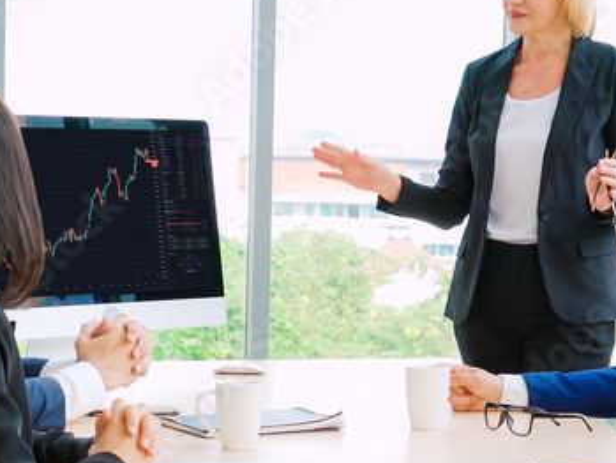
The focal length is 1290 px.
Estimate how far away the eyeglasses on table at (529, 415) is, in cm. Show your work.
Edges: (483, 416), (592, 428)
Real size ≈ 18.7 cm
Apparent size = sqrt((592 - 483)^2 + (428 - 416)^2) = 110 px
Depth = focal length * real size / apparent size = 1290 * 18.7 / 110 = 219.3 cm
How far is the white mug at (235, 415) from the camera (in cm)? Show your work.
Edges: (239, 372), (233, 451)
Real size ≈ 11.8 cm
Apparent size = sqrt((239 - 233)^2 + (451 - 372)^2) = 79 px
Depth = focal length * real size / apparent size = 1290 * 11.8 / 79 = 192.7 cm
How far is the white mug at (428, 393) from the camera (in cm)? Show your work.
Edges: (428, 365), (428, 430)
Real size ≈ 10.7 cm
Apparent size = 430 - 365 = 65 px
Depth = focal length * real size / apparent size = 1290 * 10.7 / 65 = 212.4 cm
